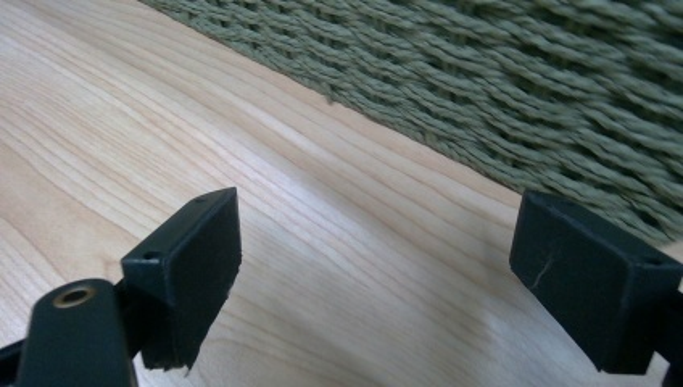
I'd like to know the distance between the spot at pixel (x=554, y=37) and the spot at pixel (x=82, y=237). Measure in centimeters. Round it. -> 16 centimeters
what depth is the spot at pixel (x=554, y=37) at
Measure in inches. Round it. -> 4 inches
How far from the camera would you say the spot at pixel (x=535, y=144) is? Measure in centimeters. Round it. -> 12 centimeters
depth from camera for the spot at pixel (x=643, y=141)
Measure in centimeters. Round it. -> 9 centimeters
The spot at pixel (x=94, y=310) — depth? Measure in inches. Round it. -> 2 inches
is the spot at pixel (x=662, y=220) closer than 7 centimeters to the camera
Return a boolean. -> false
